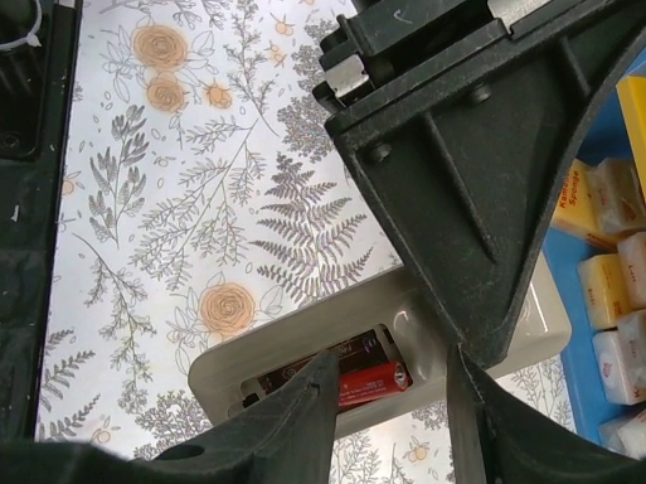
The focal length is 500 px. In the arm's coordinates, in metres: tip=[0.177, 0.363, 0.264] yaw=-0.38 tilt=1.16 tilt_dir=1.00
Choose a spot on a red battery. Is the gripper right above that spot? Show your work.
Red battery: at (384, 380)
Going straight down, the gripper lands at: (378, 364)
Error right in the image ~ 0.001 m
Error up in the image ~ -0.006 m
Image right, in the arm's axes = (cos(yaw), sin(yaw)) = (cos(-0.38), sin(-0.38)) = (0.929, -0.371)
Image up, in the arm's axes = (-sin(yaw), cos(yaw)) = (0.371, 0.929)
Move = error right * image right + error up * image up = 0.001 * (0.929, -0.371) + (-0.006) * (0.371, 0.929) = (-0.001, -0.006) m
New position = tip + move = (0.177, 0.363) + (-0.001, -0.006) = (0.176, 0.357) m
Length of the move = sqrt((-0.001)**2 + (-0.006)**2) = 0.006 m
Lined up (within 0.02 m)? 0.006 < 0.02, so yes
